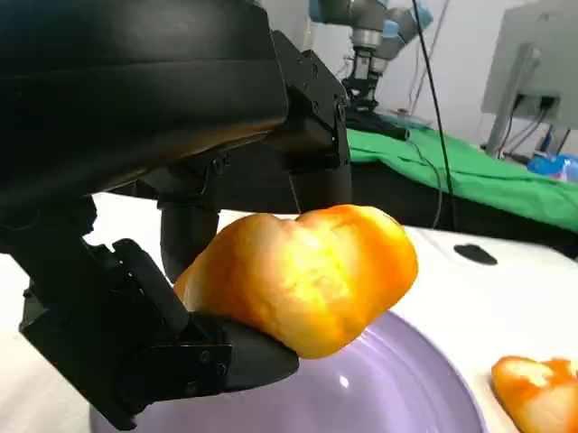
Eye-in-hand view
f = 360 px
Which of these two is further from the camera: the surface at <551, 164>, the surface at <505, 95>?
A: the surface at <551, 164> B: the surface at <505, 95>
B: the surface at <505, 95>
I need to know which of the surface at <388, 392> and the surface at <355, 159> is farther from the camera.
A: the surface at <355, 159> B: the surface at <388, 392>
A: the surface at <355, 159>
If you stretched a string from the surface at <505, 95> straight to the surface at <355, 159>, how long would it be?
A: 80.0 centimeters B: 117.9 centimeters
A: 80.0 centimeters
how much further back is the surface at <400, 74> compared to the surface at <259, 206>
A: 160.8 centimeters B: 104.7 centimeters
B: 104.7 centimeters
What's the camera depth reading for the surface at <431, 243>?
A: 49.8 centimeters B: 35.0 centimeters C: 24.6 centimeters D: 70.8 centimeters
A: 49.8 centimeters
